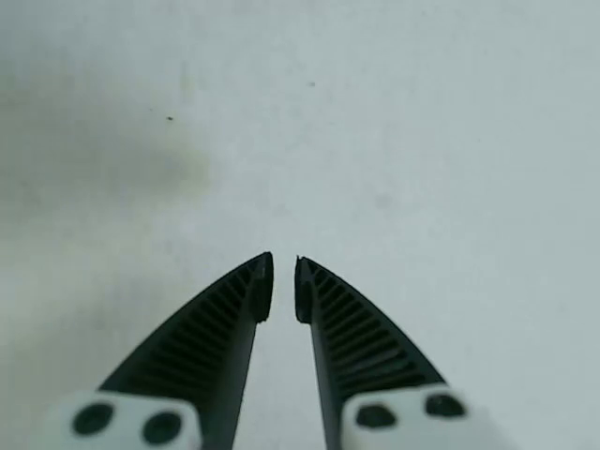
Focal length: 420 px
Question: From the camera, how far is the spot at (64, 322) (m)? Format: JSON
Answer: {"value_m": 0.157}

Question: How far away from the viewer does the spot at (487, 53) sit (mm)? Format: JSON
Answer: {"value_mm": 210}

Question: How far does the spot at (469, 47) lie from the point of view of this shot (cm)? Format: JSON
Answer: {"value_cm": 20.5}

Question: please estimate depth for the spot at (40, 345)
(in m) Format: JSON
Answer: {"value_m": 0.155}

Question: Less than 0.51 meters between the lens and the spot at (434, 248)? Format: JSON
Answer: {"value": true}

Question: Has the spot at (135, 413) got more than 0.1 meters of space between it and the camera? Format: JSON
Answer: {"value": false}

